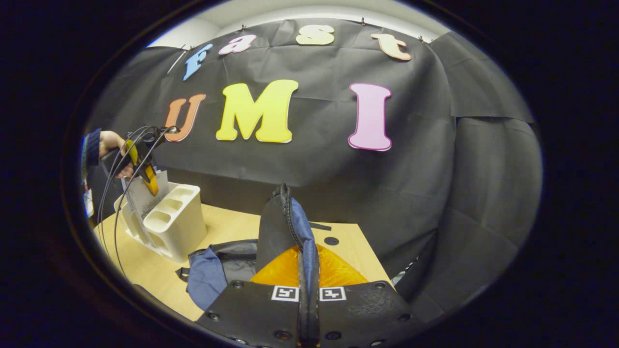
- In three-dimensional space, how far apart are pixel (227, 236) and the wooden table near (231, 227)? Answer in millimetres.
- That's roughly 64 mm.
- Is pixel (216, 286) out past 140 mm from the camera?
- yes
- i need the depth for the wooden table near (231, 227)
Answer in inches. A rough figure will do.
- Roughly 22 in from the viewpoint.
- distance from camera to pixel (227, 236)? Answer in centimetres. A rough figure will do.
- 50 cm or so.
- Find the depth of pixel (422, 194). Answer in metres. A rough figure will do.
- It's about 0.54 m away.
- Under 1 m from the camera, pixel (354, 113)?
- yes
